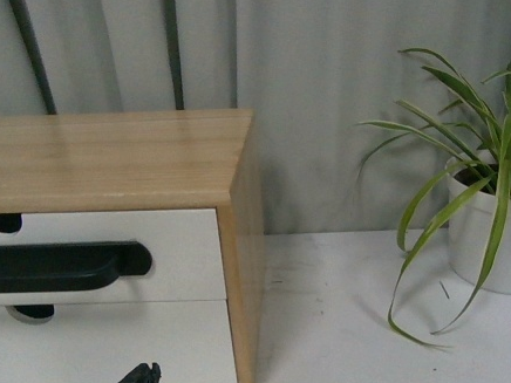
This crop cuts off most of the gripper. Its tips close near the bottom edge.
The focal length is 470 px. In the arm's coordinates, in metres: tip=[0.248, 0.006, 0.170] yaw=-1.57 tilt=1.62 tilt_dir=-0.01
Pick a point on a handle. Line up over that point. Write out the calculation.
Handle: pixel (31, 268)
Where the gripper would land: below the picture
Offset right in the picture ≈ -0.192 m
Offset up in the picture ≈ 0.209 m
Picture right, in the arm's axes = (cos(yaw), sin(yaw)) = (cos(-1.57), sin(-1.57)) = (0.001, -1.000)
Picture up, in the arm's axes = (-sin(yaw), cos(yaw)) = (1.000, 0.001)
Move = offset right × picture right + offset up × picture up = -0.192 × (0.001, -1.000) + 0.209 × (1.000, 0.001) = (0.209, 0.192) m
Goal = tip + move = (0.248, 0.006) + (0.209, 0.192) = (0.457, 0.198) m
Length of the move = √(0.209² + 0.192²) = 0.284 m
Already lined up (within 0.02 m)? 0.284 ≥ 0.02, so no
